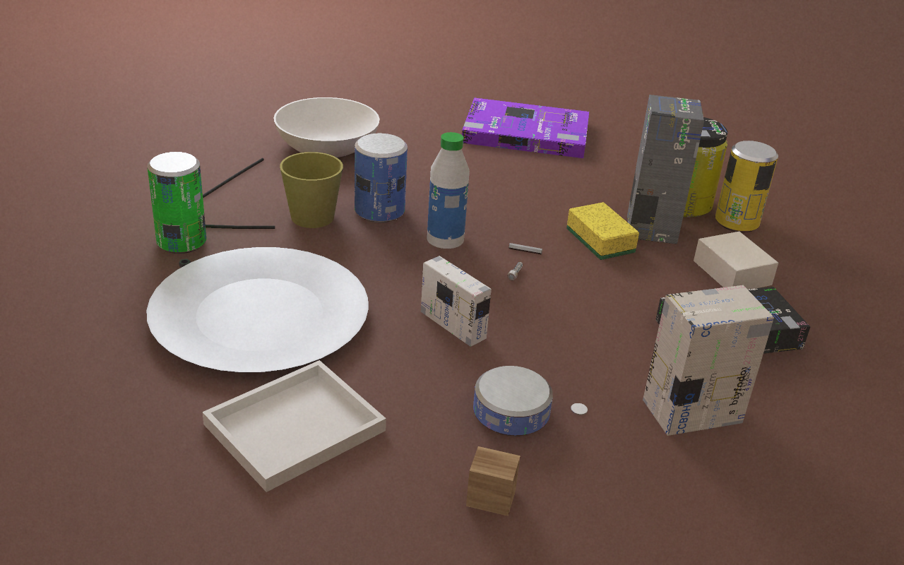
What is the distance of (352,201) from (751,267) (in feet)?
1.90

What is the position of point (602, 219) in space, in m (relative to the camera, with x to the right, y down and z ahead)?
(0.214, -0.089, 1.387)

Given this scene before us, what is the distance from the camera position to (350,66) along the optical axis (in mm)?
1909

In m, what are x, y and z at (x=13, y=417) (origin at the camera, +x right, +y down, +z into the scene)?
(-0.460, 0.142, 1.025)

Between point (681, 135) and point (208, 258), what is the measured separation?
65.0 cm

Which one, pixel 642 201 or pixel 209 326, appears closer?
pixel 209 326

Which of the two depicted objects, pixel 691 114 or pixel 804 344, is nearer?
pixel 804 344

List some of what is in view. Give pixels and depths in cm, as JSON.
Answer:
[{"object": "can", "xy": [746, 186], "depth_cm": 140.6}, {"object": "sponge", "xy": [602, 231], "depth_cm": 136.0}]

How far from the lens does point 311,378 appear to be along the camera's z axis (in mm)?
1104

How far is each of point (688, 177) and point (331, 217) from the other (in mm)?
504

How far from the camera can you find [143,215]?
1.39 metres

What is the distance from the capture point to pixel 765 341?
102.5 centimetres

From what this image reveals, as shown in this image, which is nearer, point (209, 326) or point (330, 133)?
point (209, 326)

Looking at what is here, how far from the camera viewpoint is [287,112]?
160.8 centimetres

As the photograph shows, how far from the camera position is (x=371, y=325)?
47.27 inches

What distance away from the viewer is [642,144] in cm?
137.7

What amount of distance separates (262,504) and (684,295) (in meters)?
0.48

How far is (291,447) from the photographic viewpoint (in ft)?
3.31
